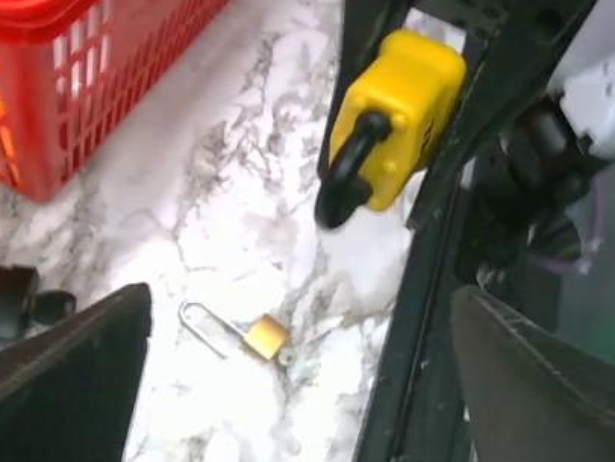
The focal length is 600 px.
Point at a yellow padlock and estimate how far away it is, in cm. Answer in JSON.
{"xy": [397, 127], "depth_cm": 16.6}
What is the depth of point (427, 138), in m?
0.182
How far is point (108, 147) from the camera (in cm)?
50.7
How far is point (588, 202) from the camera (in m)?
0.663
